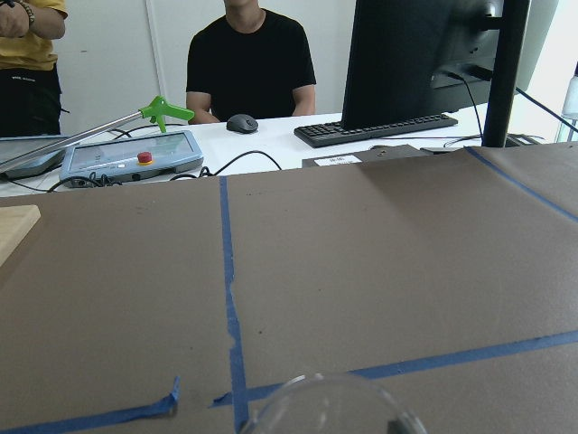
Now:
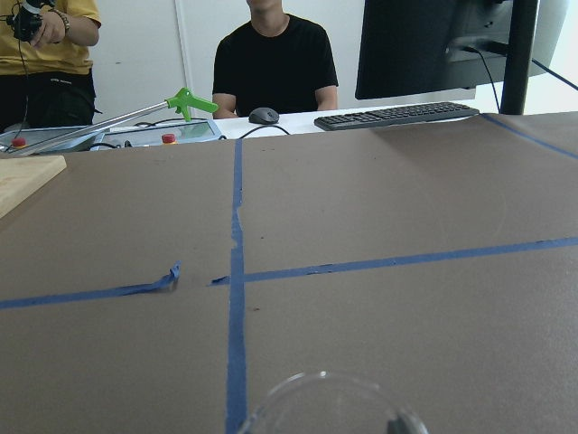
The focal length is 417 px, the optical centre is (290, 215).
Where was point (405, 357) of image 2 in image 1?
out of view
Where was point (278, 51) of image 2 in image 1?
[254, 49]
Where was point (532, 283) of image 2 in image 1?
[535, 400]
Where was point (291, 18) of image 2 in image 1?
[267, 14]
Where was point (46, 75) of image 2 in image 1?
[6, 72]
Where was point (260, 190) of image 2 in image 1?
[252, 256]
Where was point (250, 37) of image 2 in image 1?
[225, 33]
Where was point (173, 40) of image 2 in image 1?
[142, 27]
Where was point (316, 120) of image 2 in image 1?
[296, 130]
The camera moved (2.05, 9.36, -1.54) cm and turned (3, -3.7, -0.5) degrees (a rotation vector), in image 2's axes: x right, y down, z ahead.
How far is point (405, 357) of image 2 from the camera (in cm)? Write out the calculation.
Same point in image 1: out of view, so can't triangulate
Depth ≈ 21.9 cm
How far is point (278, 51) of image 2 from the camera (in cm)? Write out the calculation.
Same point in image 1: (254, 49)
Lens distortion: small
Corrected for the turn = (254, 49) rotated by (-3, 3.7, 0.5) degrees = (283, 74)
Disparity in y = 74 − 51 = 23 px
Pixels from centre = 74 − 215 = -141 px
Depth = (focal length × move down − pixels from centre × move ahead) / disparity = (417 × 9.36 − (-141) × (-1.54)) / 23 = (3903.12 − 217.14) / 23 = 3685.98 / 23 = 160.3 cm
